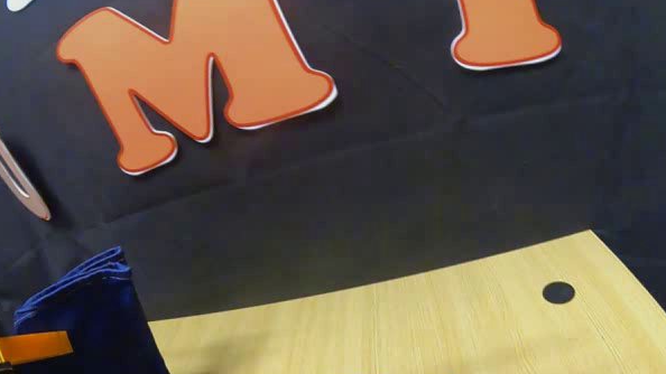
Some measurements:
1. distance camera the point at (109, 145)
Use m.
Approx. 0.48 m.
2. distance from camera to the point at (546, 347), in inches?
Approx. 15 in.
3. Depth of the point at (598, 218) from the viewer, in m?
Approx. 0.54 m.
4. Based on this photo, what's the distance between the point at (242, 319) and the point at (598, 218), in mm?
Approx. 736 mm.
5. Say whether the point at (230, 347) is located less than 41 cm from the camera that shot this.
Nope.
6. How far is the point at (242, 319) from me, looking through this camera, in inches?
Approx. 26 in.
